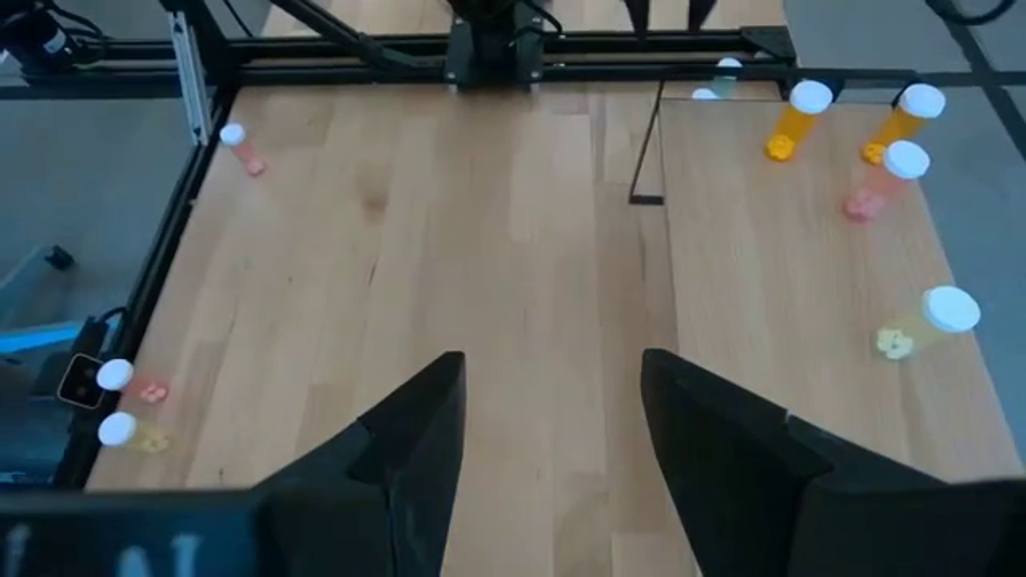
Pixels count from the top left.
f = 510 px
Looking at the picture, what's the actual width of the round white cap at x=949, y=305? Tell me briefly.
The round white cap at x=949, y=305 measures 2.8 centimeters across.
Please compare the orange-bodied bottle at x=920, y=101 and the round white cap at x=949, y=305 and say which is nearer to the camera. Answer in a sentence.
In the depth comparison of the orange-bodied bottle at x=920, y=101 and the round white cap at x=949, y=305, the closer one is the round white cap.
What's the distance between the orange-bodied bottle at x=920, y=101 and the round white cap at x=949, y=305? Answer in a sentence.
The orange-bodied bottle at x=920, y=101 and the round white cap at x=949, y=305 are 16.5 centimeters apart.
